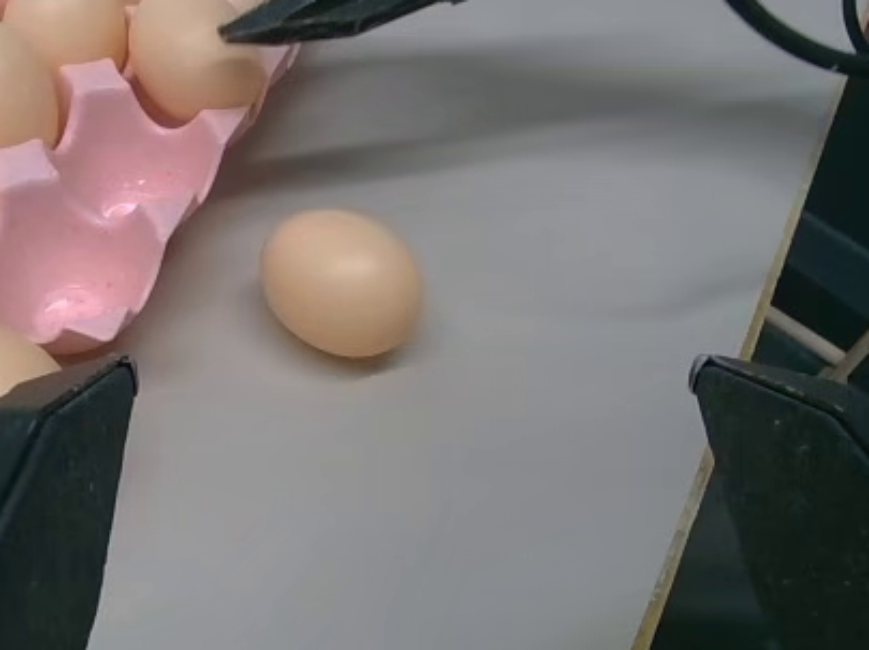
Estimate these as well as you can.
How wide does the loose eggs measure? Around 44mm across.
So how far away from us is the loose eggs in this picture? It's roughly 223mm from the lens.
